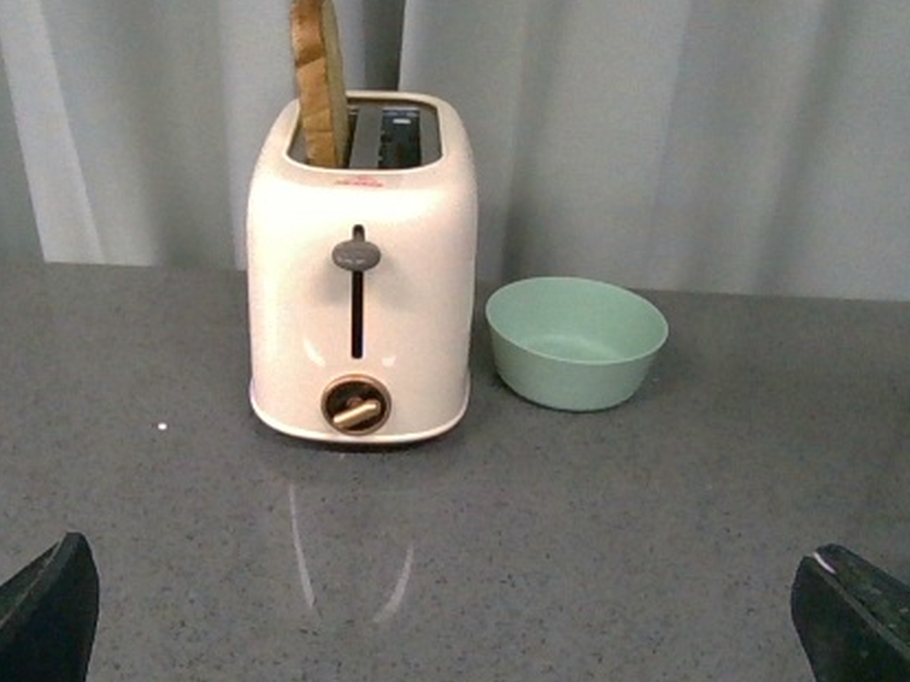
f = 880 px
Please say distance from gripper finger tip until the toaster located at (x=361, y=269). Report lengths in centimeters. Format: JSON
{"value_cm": 34.9}
